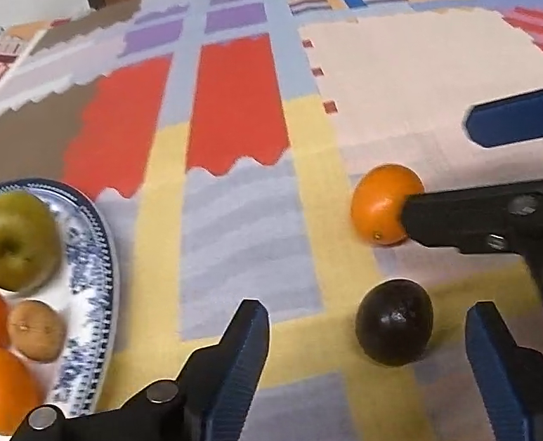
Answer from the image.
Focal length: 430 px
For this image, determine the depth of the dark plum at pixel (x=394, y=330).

133 mm.

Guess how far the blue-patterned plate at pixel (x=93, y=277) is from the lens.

Roughly 184 mm.

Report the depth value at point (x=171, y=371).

It's 160 mm away.

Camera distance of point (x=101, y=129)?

293 mm from the camera.

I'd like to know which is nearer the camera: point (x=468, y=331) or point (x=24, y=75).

Should be point (x=468, y=331).

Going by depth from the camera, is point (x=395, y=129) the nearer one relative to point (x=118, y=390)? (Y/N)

N

